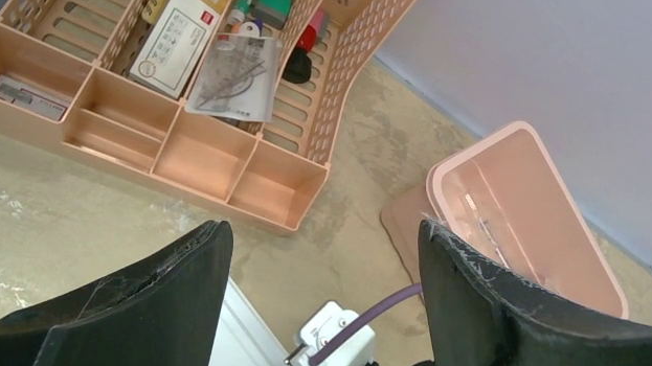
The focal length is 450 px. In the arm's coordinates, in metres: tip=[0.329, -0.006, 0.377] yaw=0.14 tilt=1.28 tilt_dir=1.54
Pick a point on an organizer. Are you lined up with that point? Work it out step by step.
Organizer: at (233, 176)
Spot straight below the gripper: (153, 307)
Gap right in the picture ≈ 0.054 m
Gap up in the picture ≈ 0.133 m
Picture right, in the arm's axes = (cos(yaw), sin(yaw)) = (cos(0.14), sin(0.14)) = (0.990, 0.140)
Picture up, in the arm's axes = (-sin(yaw), cos(yaw)) = (-0.140, 0.990)
Move = gap right × picture right + gap up × picture up = 0.054 × (0.990, 0.140) + 0.133 × (-0.140, 0.990) = (0.035, 0.139) m
Goal = tip + move = (0.329, -0.006) + (0.035, 0.139) = (0.364, 0.133) m
Distance to move = √(0.035² + 0.139²) = 0.143 m
Lined up (within 0.02 m)? 0.143 ≥ 0.02, so no
